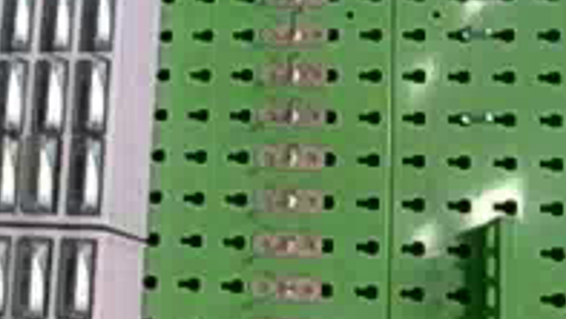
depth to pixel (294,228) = 71cm.
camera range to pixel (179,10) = 78cm.
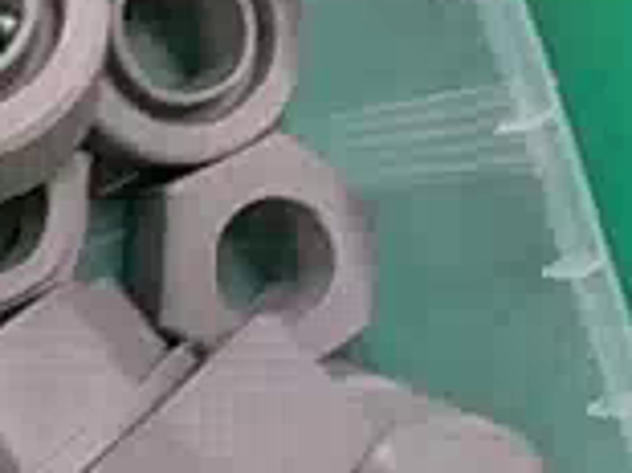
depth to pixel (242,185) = 33cm.
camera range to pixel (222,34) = 35cm.
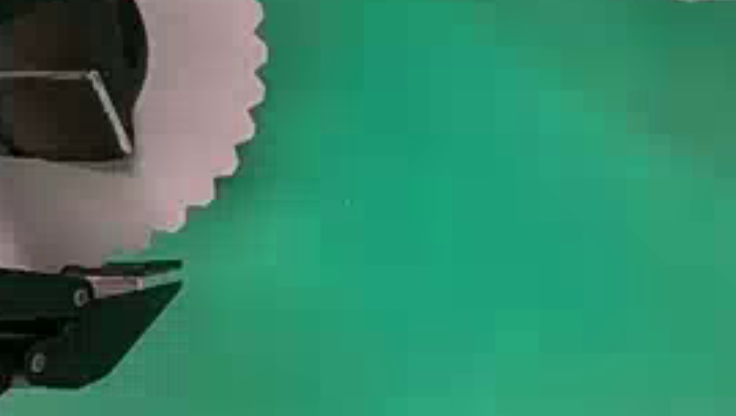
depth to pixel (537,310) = 29cm.
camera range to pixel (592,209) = 28cm.
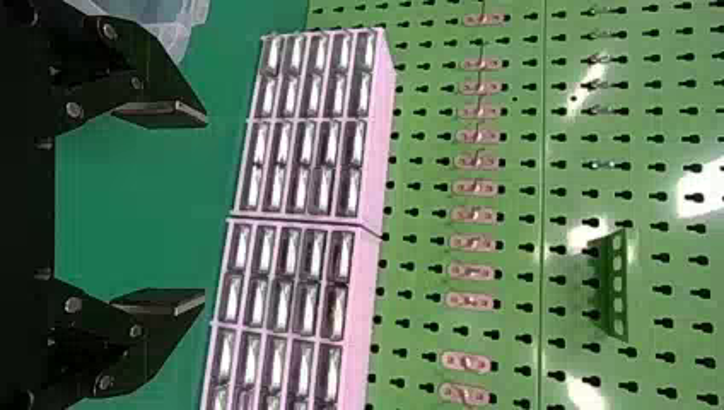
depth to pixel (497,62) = 71cm.
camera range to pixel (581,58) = 67cm.
